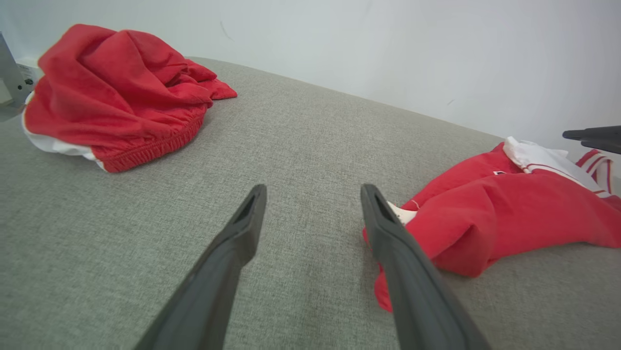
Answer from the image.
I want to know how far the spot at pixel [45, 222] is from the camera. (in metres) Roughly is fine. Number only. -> 0.14
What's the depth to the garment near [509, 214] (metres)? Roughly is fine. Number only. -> 0.19
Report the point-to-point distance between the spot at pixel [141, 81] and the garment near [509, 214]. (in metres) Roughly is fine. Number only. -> 0.31
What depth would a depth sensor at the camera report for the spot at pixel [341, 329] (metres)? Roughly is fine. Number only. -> 0.13
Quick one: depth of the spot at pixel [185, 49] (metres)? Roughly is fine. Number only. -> 0.56
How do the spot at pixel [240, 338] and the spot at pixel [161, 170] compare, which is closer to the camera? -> spot at pixel [240, 338]
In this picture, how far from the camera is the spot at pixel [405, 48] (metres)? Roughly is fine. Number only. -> 0.50
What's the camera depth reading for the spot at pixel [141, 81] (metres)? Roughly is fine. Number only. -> 0.17
